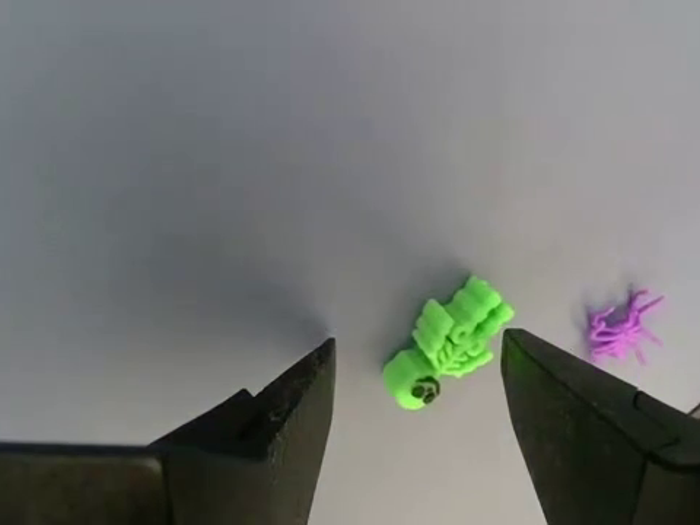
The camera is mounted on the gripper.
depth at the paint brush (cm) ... Can't see any paint brush.
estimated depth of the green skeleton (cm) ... 11.0
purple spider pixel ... column 624, row 324
